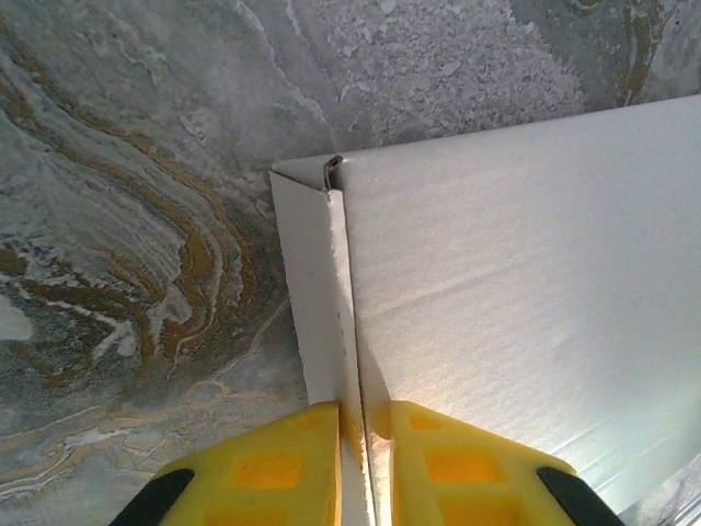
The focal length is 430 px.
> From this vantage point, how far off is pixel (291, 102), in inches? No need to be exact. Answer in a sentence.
Looking through the camera, pixel (291, 102) is about 4 inches away.
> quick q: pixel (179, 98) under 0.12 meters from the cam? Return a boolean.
true
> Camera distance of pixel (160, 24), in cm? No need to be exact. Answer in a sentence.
The camera sees pixel (160, 24) at a depth of 7 centimeters.
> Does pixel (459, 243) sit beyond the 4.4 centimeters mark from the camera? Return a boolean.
true
